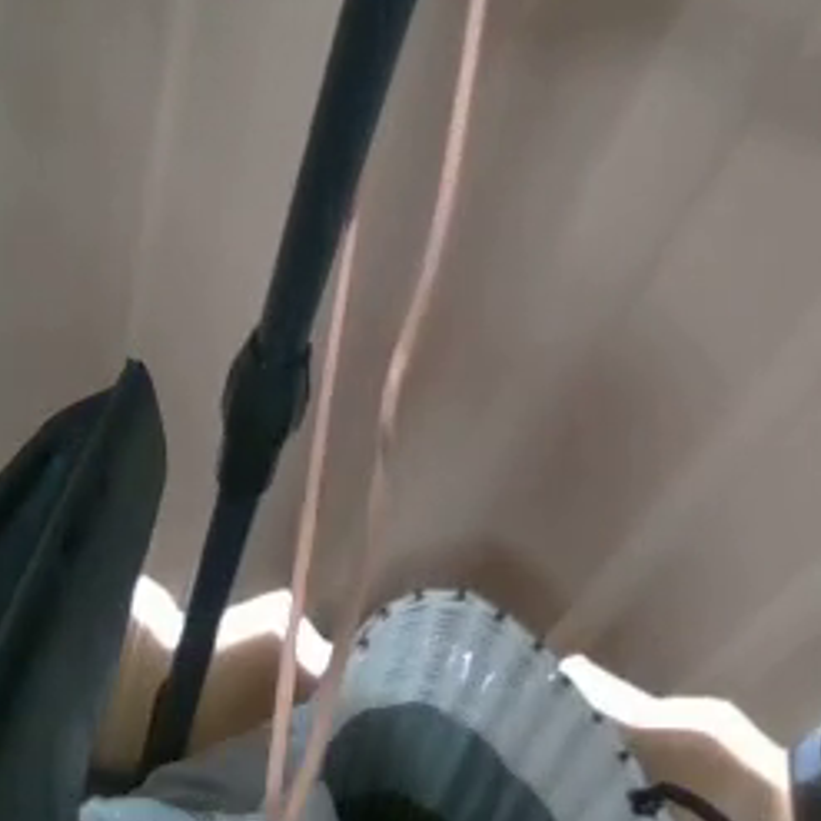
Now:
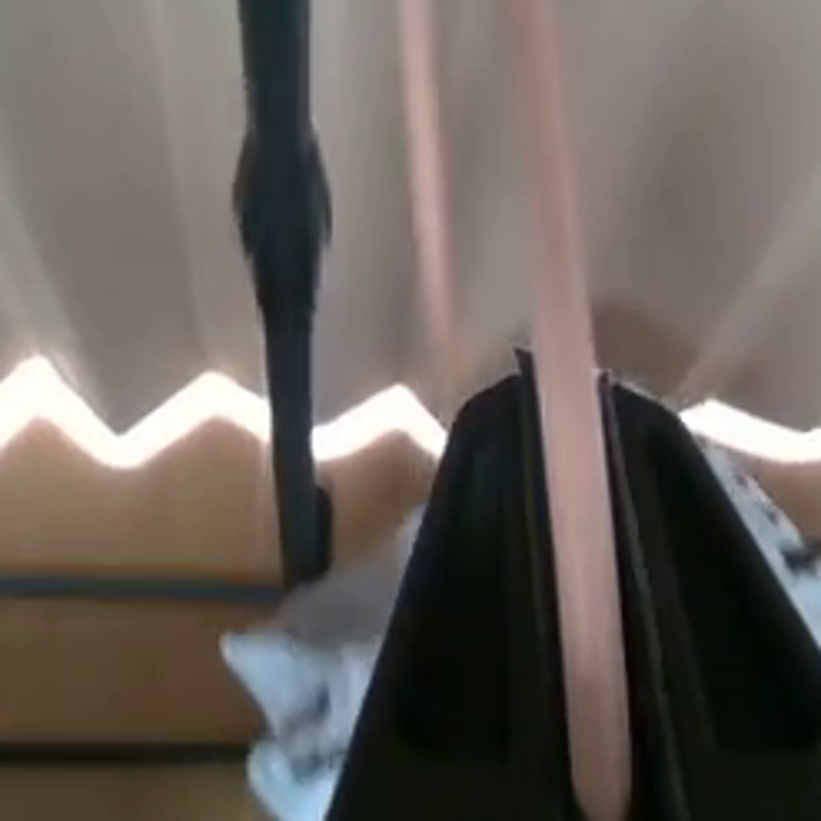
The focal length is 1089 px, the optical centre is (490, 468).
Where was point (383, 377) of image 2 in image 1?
[271, 580]
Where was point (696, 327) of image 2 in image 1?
[570, 588]
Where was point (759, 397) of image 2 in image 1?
[619, 660]
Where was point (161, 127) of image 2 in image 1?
[124, 318]
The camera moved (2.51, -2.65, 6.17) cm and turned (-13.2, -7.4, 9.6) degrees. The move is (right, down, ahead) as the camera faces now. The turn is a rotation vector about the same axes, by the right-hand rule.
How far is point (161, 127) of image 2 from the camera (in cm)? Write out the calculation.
Same point in image 1: (124, 318)
Lens distortion: small
Corrected for the turn = (124, 318) rotated by (13.2, 7.4, -9.6) degrees = (219, 115)
Parallax in x = 219 - 161 = 58 px
Pixels from centre = 219 - 490 = -271 px
Depth = (focal length * move right - pixels from centre * move ahead) / parallax = (1089 * 2.51 - (-271) * 6.17) / 58 = (2733.39 - (-1672.07)) / 58 = 4405.46 / 58 = 76.0 cm
